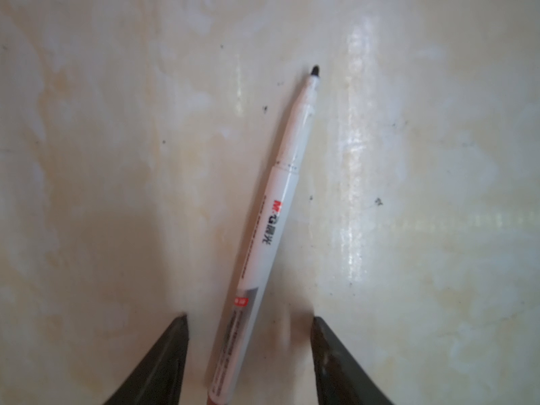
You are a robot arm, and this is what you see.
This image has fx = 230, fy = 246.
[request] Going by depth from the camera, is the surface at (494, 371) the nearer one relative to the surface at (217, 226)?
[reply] no
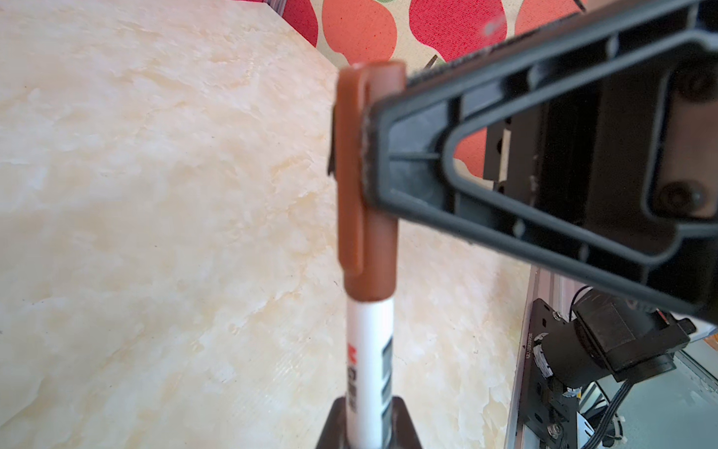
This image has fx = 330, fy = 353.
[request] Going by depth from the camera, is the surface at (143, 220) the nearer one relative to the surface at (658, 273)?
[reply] no
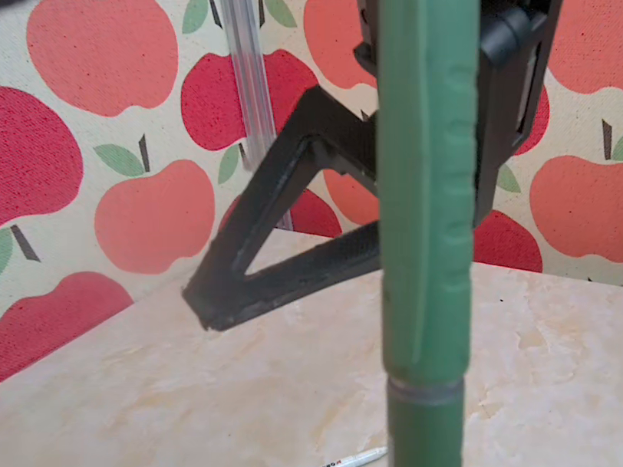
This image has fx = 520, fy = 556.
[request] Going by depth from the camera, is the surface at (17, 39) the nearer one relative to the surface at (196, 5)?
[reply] yes
